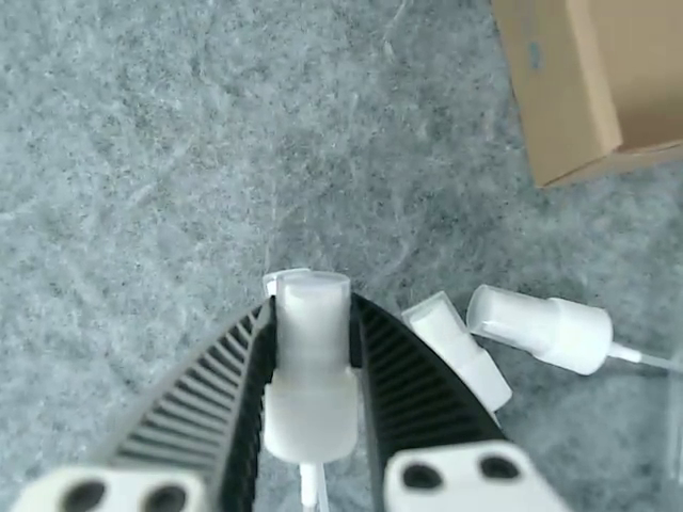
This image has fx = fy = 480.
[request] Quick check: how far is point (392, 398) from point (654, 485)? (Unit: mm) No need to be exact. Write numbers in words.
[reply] One hundred thirty-eight millimetres.
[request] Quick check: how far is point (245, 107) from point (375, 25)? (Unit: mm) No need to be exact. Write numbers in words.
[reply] Sixty-one millimetres.
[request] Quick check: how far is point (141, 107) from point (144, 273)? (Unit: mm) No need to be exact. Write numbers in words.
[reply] Sixty-eight millimetres.
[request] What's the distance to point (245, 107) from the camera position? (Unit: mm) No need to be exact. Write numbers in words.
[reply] One hundred ninety-four millimetres.
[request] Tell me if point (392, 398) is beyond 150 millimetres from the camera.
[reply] No.
